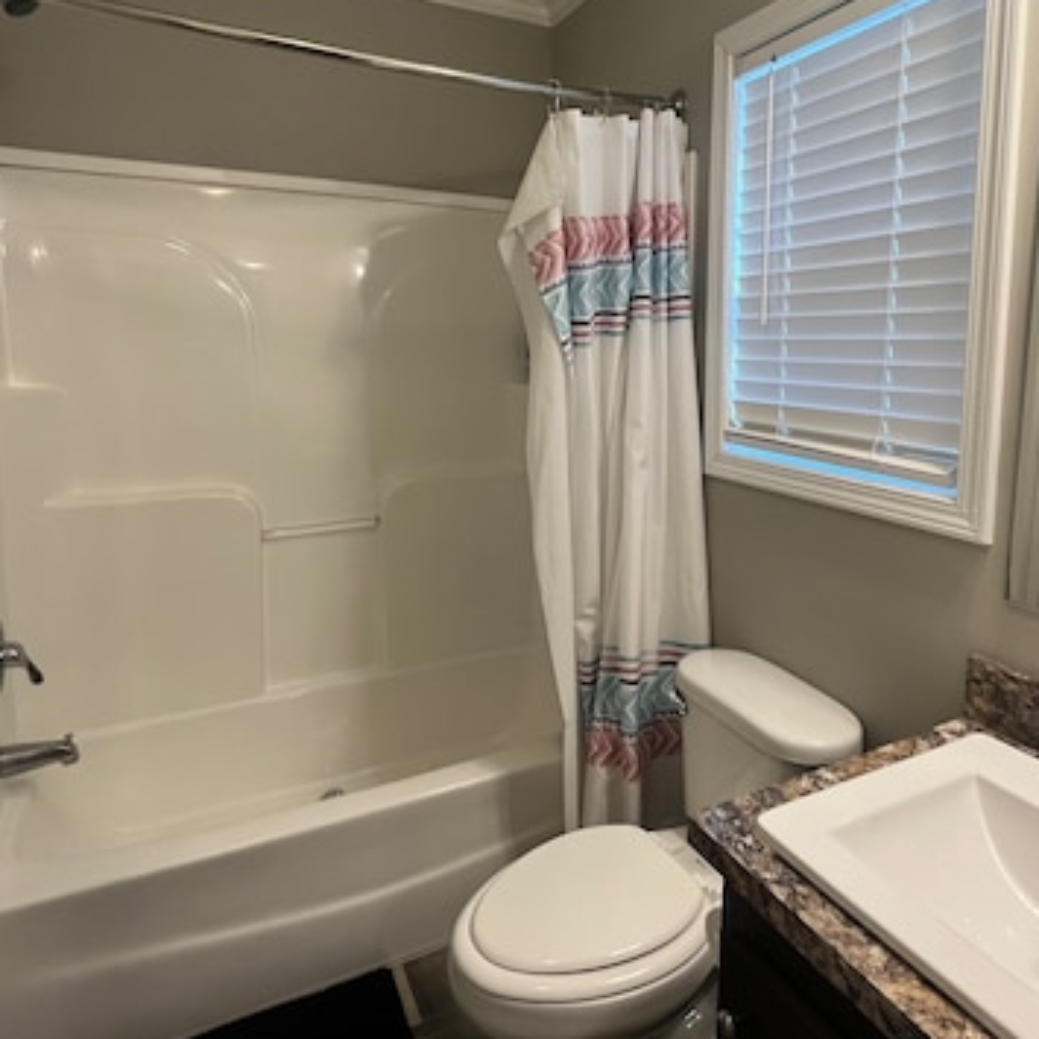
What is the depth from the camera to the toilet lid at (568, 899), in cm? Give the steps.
Edge pixels: (475, 947), (684, 863)
Actual span across the line of sight ≈ 38.2 cm
Span in pixels = sqrt((684 - 475)^2 + (947 - 863)^2) = 225 px
Focal length ≈ 750 px
Depth = focal length * actual span / span in pixels = 750 * 38.2 / 225 = 127.3 cm
